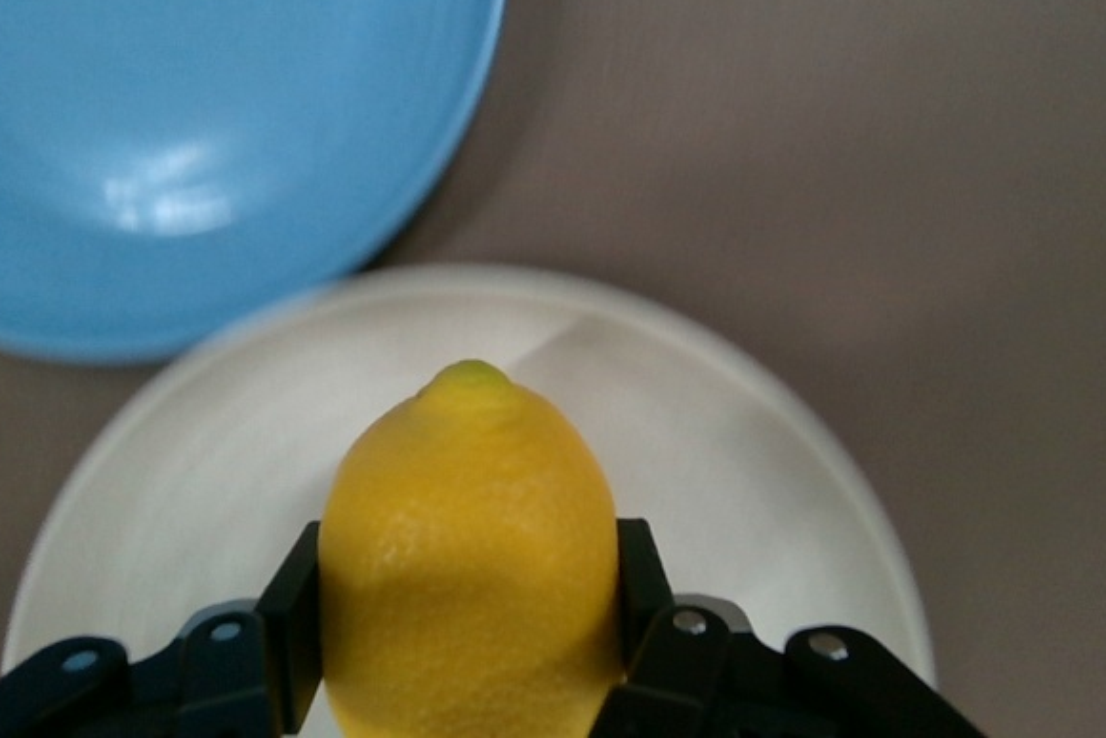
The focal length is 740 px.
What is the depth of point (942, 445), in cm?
19.9
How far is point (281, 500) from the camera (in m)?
0.18
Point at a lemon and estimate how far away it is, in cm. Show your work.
Location: (468, 555)
Opposite edges: (318, 554), (616, 546)
Size in pixels = √((616 - 318)² + (554 - 546)²) = 298 px
True size ≈ 5.2 cm
Distance from the camera = focal length × true size / size in pixels = 740 × 5.2 / 298 = 12.9 cm
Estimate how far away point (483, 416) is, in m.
0.13
